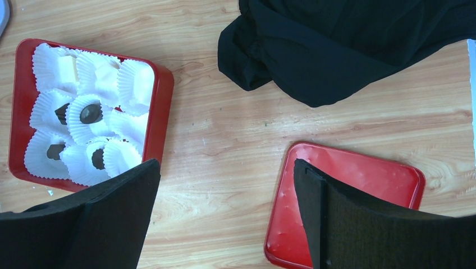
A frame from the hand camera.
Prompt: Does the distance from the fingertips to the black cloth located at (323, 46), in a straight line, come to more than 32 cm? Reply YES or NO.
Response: NO

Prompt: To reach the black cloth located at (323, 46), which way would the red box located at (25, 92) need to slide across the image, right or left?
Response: right

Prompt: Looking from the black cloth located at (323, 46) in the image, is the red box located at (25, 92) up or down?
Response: down

